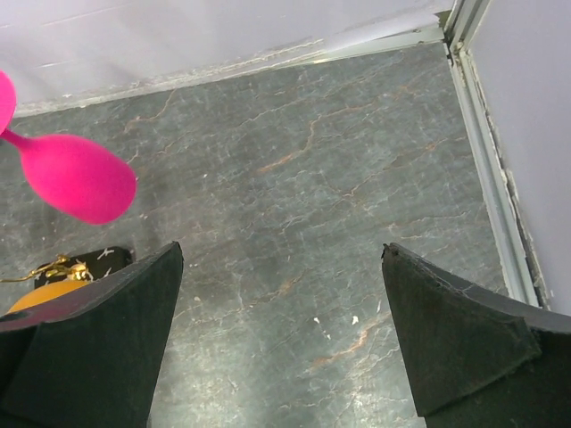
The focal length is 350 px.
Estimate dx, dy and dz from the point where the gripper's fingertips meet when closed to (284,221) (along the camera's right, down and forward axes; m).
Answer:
(0.000, -0.008, 0.325)

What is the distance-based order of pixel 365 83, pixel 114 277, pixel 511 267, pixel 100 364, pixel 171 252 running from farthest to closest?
pixel 365 83 > pixel 511 267 > pixel 171 252 > pixel 114 277 > pixel 100 364

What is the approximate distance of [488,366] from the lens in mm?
73

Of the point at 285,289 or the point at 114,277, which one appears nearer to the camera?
the point at 114,277

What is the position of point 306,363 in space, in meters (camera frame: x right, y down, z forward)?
(0.026, 0.181, 0.424)

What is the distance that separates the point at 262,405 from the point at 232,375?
0.05m

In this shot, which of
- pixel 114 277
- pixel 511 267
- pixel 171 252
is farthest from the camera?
pixel 511 267

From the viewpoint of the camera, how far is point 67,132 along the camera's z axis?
0.57 meters

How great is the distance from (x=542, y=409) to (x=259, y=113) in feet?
1.66

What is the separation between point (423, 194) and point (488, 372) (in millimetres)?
410

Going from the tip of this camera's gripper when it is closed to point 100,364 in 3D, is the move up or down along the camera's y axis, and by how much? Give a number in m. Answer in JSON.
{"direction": "down", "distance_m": 0.019}

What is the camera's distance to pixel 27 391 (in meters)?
0.06

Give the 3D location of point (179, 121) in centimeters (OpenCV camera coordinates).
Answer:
(-16.5, -14.6, 54.3)

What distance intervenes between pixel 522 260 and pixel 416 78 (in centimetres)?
28.6

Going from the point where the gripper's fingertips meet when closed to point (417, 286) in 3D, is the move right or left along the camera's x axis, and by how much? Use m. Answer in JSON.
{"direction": "right", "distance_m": 0.044}

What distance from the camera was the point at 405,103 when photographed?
49.2cm

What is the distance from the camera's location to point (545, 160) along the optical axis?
39.9 centimetres

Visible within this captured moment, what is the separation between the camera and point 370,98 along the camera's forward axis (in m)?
0.50

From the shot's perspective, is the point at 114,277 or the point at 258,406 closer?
the point at 114,277

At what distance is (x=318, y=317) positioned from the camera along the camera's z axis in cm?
43.5

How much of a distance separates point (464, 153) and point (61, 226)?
59.2 cm

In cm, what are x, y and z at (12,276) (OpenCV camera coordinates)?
(-41.0, 9.3, 51.8)

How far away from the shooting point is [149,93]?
56.4 cm

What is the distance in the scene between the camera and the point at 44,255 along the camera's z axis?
1.700 ft

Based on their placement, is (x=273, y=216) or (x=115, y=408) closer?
(x=115, y=408)

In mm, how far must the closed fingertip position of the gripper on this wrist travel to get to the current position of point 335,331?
312

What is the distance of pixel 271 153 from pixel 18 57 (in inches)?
14.75
